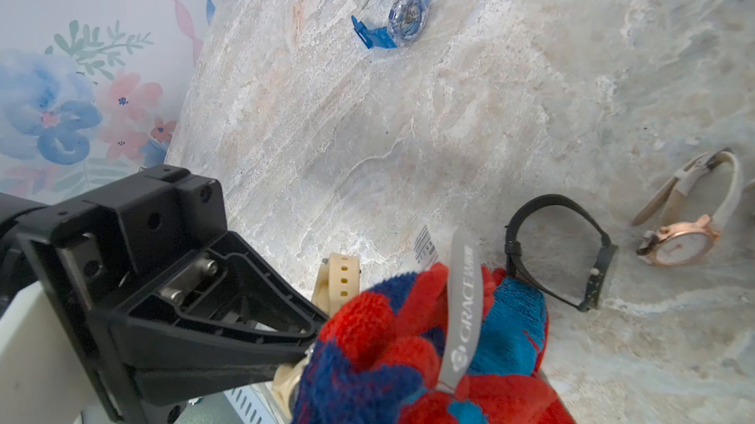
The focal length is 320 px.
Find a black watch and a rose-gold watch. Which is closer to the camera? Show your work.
Black watch: at (516, 269), depth ≈ 24.5 cm
Rose-gold watch: at (680, 242), depth ≈ 19.1 cm
Comparison: 19.1 < 24.5
Closer to the camera: rose-gold watch
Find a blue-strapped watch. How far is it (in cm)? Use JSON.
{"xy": [410, 8], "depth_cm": 28.9}
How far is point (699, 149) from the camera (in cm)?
20.1
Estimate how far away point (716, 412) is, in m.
0.19
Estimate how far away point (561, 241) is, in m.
0.24
